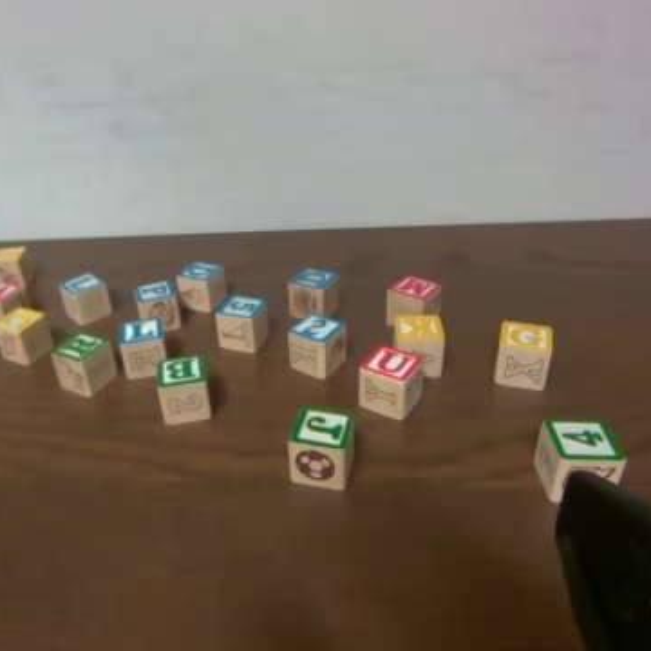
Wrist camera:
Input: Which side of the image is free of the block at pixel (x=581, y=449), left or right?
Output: Left.
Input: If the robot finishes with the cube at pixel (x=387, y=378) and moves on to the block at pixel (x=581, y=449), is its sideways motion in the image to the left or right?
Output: Right.
